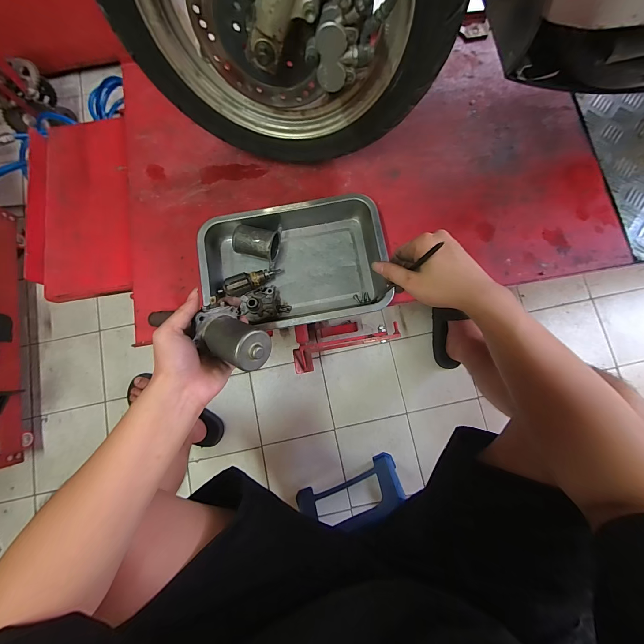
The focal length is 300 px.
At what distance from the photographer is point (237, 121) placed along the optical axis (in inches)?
19.81

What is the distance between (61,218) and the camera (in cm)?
58.2

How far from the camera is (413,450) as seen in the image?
794 millimetres

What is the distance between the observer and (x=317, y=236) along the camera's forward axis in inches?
22.14

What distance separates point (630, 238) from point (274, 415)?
2.774ft

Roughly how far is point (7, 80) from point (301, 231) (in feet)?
3.033

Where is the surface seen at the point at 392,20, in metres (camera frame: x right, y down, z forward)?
(0.085, -0.362, 0.367)

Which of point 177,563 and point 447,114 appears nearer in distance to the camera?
point 177,563

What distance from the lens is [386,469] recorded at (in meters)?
0.727

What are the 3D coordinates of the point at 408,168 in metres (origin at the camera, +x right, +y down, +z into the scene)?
(0.164, -0.291, 0.578)

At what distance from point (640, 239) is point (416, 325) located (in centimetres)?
46.1

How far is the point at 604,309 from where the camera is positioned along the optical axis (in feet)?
2.758

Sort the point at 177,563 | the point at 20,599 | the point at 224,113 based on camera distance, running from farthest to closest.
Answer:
the point at 224,113 > the point at 177,563 > the point at 20,599

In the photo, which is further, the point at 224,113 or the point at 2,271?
the point at 2,271

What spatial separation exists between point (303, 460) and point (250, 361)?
1.880 ft

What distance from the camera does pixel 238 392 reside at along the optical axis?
0.838 meters

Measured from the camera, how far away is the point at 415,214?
57.1 centimetres

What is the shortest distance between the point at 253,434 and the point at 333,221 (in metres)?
0.589

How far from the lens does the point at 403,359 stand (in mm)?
847

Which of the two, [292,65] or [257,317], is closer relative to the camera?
[292,65]

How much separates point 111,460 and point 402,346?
705 millimetres

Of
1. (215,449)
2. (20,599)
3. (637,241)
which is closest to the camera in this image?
(20,599)

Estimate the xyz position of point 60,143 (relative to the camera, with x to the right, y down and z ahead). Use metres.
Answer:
(-0.535, -0.365, 0.624)
